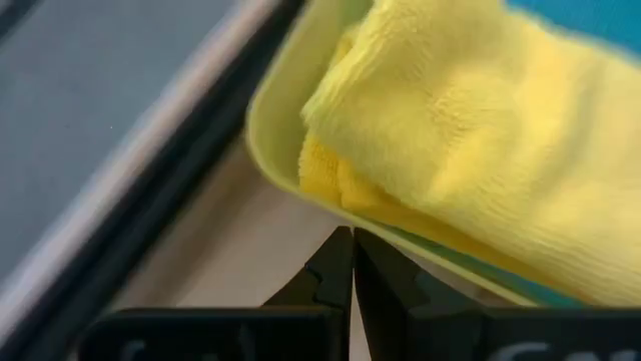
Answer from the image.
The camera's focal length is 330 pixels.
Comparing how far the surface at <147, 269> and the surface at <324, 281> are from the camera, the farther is the surface at <147, 269>.
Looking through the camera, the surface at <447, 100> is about 92 mm away.
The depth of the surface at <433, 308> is 57 mm.
